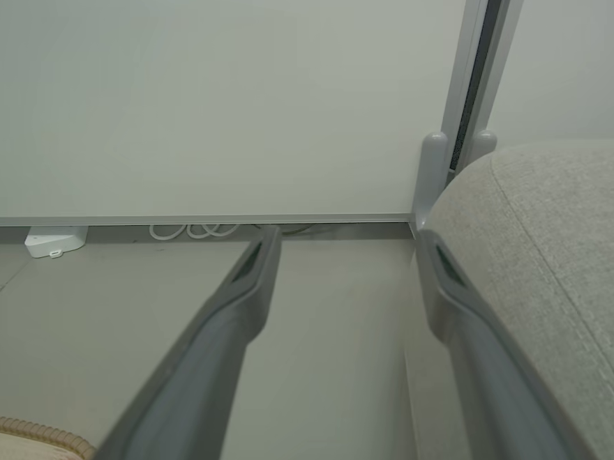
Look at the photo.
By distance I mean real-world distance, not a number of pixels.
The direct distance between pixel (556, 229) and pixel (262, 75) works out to 16.6 inches.
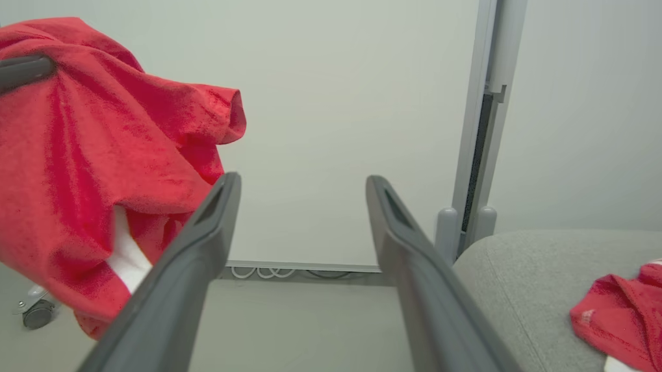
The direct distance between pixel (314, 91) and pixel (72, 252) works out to 21.1 inches.
